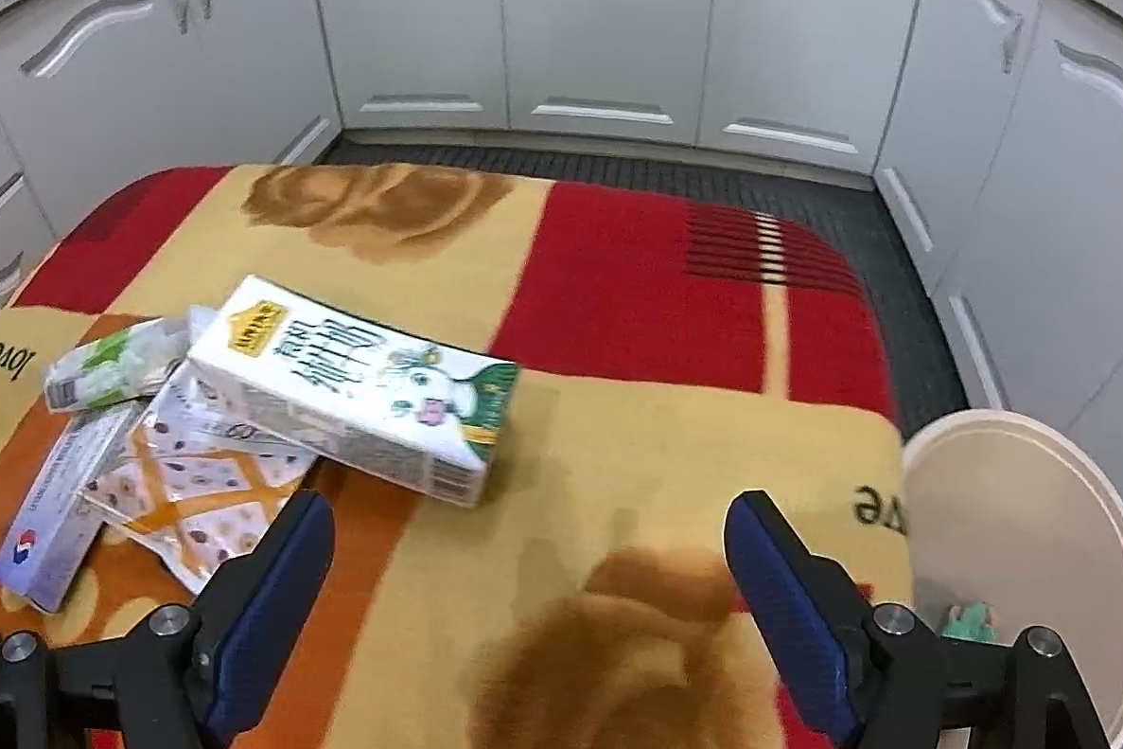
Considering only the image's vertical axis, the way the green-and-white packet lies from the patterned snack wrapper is up.
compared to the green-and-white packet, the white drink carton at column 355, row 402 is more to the right in this shot.
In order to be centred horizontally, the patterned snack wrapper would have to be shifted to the right.
